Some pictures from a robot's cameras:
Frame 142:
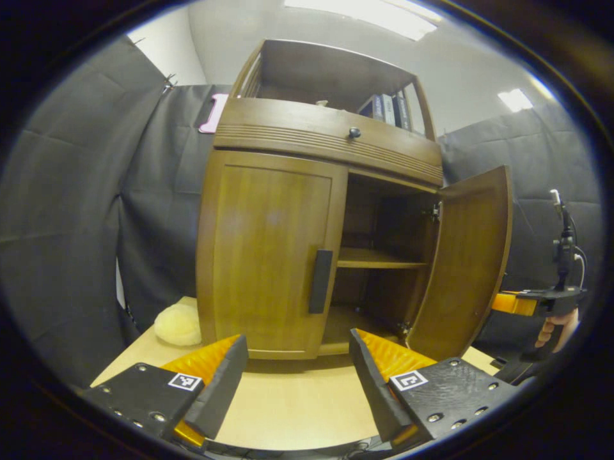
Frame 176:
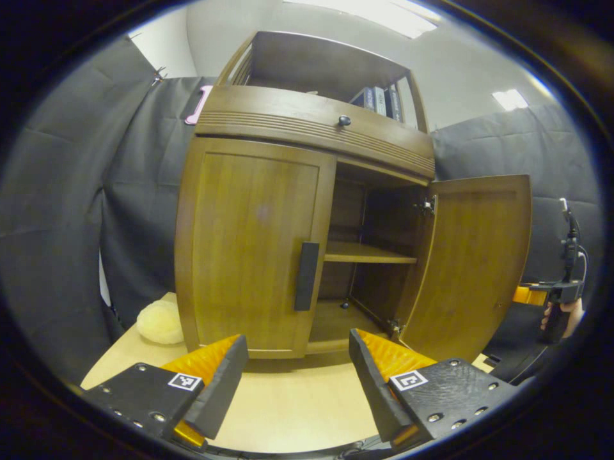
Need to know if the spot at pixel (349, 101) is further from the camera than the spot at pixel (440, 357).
yes

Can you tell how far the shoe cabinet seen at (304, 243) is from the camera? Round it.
It's about 14 in away.

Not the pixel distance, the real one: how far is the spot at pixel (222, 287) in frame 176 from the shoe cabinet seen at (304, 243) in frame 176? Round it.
They're about 7 in apart.

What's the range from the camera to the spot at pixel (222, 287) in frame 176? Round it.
Looks like 14 in.

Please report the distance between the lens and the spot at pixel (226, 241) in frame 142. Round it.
Approximately 15 in.

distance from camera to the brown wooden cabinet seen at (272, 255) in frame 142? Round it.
Looks like 16 in.

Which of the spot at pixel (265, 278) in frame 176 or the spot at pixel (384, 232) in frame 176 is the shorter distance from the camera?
The spot at pixel (265, 278) in frame 176, it seems.

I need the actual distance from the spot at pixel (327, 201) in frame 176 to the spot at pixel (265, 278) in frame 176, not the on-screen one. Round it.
8 in

